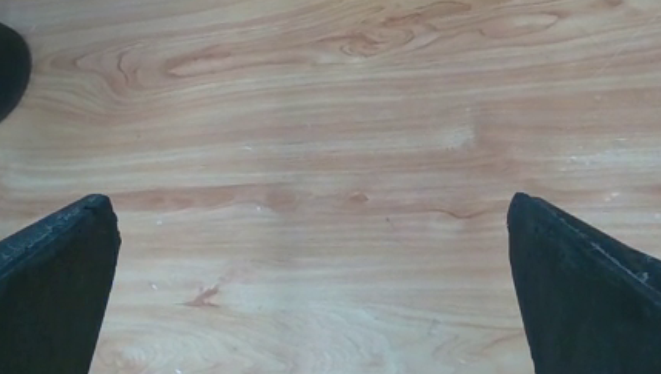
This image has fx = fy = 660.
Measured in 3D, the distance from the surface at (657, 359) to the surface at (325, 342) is 298 mm.
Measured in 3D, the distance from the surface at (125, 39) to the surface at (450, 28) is 235 mm.
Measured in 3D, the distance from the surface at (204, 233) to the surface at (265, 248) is 43 mm.
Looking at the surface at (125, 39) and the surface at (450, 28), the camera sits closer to the surface at (450, 28).
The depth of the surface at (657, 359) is 87 mm.
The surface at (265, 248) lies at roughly 399 mm from the camera.
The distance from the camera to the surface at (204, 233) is 414 mm.
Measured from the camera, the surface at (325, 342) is 375 mm away.
